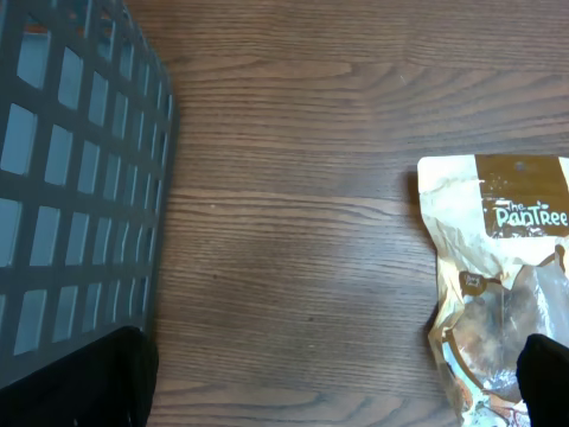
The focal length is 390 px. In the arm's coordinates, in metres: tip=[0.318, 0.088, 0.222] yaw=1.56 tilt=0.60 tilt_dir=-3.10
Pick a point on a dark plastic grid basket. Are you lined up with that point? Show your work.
Dark plastic grid basket: pixel (66, 112)
Going straight down, the gripper lands at: (340, 294)
Error right in the image ≈ -0.125 m
Error up in the image ≈ 0.091 m
Image right, in the arm's axes = (cos(yaw), sin(yaw)) = (cos(1.56), sin(1.56)) = (0.011, 1.000)
Image up, in the arm's axes = (-sin(yaw), cos(yaw)) = (-1.000, 0.011)
Move = error right × image right + error up × image up = -0.125 × (0.011, 1.000) + 0.091 × (-1.000, 0.011) = (-0.092, -0.124) m
New position = tip + move = (0.318, 0.088) + (-0.092, -0.124) = (0.226, -0.036) m
Distance to move = √((-0.092)² + (-0.124)²) = 0.154 m
Lined up (within 0.02 m)? 0.154 ≥ 0.02, so no
